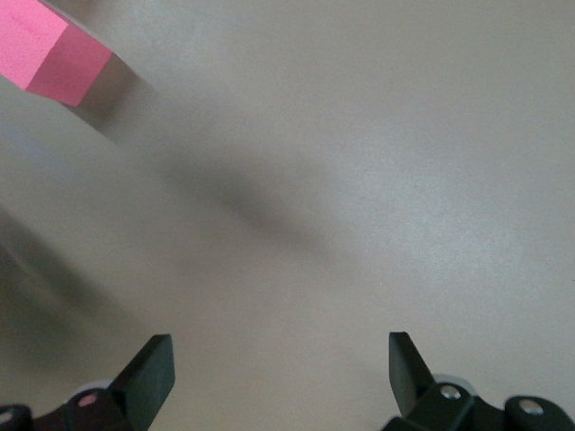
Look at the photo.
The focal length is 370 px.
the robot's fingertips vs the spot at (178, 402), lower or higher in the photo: higher
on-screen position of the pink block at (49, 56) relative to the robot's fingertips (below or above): above
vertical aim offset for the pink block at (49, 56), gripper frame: 6.1 inches up
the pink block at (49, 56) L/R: left
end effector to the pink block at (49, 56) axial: 4.9 inches
